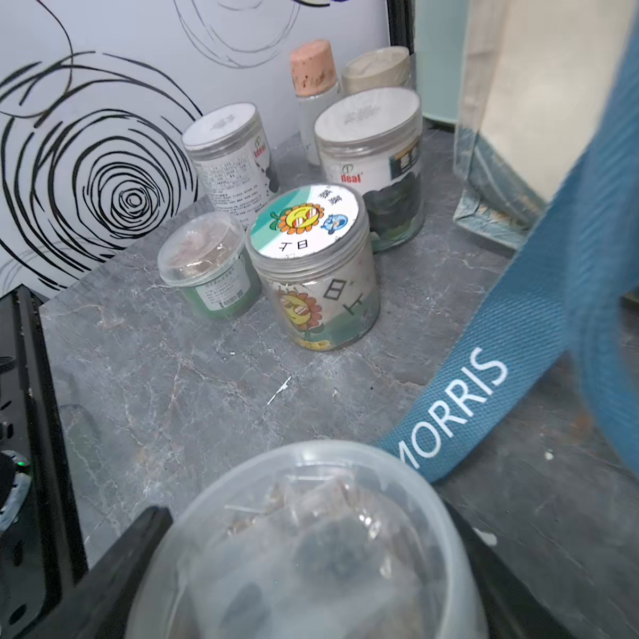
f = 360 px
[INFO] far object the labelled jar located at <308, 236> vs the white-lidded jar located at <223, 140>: The white-lidded jar.
